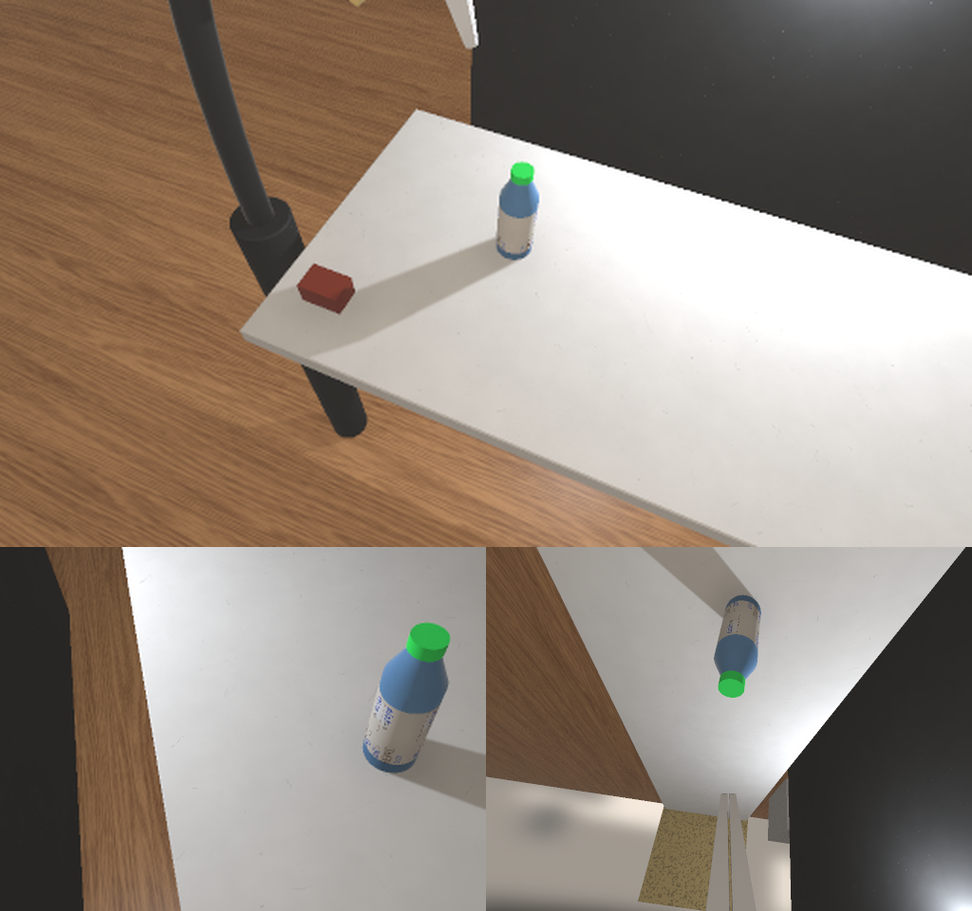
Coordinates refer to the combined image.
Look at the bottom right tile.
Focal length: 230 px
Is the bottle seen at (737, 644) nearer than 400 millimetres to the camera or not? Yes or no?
Yes
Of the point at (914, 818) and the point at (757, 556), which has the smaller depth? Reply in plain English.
The point at (757, 556) is nearer.
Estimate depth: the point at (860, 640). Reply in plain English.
The depth is 357 millimetres.
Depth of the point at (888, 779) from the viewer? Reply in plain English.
Roughly 693 millimetres from the viewpoint.
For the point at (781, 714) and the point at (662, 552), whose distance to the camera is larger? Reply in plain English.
The point at (781, 714), I'd say.
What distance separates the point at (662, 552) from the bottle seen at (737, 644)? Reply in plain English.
I'd say 161 millimetres.
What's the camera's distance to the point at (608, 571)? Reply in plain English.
317 millimetres, roughly.
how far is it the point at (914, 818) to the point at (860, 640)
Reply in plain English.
roughly 503 millimetres
